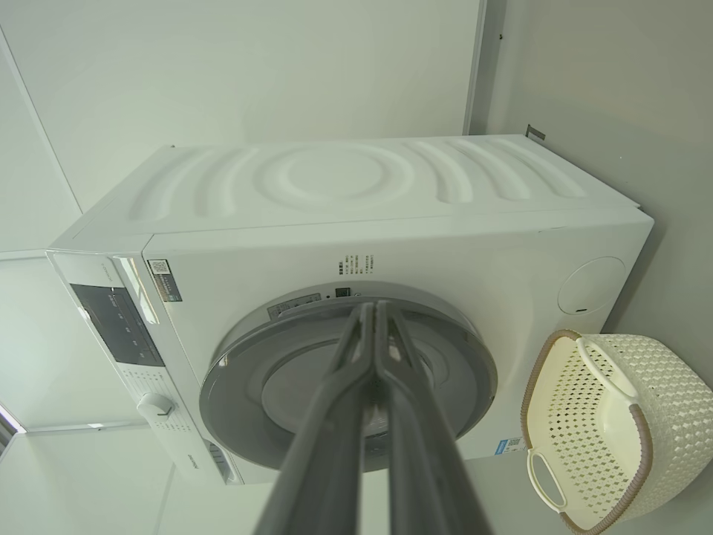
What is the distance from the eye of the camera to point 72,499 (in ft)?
4.466

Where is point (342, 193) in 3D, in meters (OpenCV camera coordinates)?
(-0.021, -0.108, 0.539)

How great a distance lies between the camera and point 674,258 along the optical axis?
1.531 feet

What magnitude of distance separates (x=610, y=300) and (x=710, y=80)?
0.314 m

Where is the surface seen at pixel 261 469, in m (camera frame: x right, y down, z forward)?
(-0.184, 0.394, 0.725)

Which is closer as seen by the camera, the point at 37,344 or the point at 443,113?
the point at 443,113

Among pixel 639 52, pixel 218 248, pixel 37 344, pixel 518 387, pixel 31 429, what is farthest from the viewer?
pixel 31 429

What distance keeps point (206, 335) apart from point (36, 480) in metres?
1.553

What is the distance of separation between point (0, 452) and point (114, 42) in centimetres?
169.8

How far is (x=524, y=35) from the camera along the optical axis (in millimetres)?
800

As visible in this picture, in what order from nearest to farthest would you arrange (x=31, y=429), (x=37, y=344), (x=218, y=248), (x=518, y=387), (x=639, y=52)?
1. (x=218, y=248)
2. (x=639, y=52)
3. (x=518, y=387)
4. (x=37, y=344)
5. (x=31, y=429)

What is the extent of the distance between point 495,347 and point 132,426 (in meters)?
1.650

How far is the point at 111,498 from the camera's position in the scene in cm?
136.2

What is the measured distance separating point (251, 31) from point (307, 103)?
0.195 meters

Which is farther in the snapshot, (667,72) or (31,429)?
(31,429)

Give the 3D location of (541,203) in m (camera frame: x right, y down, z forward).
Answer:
(0.267, -0.092, 0.515)

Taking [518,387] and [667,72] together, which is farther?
[518,387]

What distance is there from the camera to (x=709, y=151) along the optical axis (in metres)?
0.406

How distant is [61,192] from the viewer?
3.419 ft

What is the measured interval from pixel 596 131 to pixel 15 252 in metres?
1.543

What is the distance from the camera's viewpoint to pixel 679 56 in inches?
17.04

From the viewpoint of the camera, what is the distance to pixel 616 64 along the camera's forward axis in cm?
54.1

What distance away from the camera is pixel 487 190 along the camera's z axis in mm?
554
